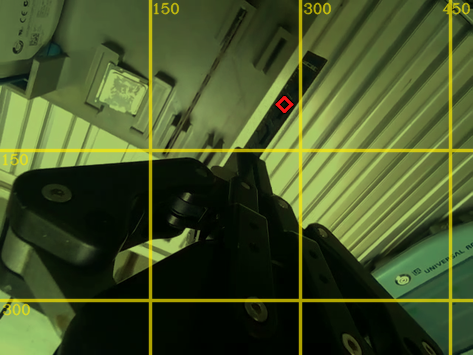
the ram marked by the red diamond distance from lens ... 14.6 cm
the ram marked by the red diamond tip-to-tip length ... 5.7 cm
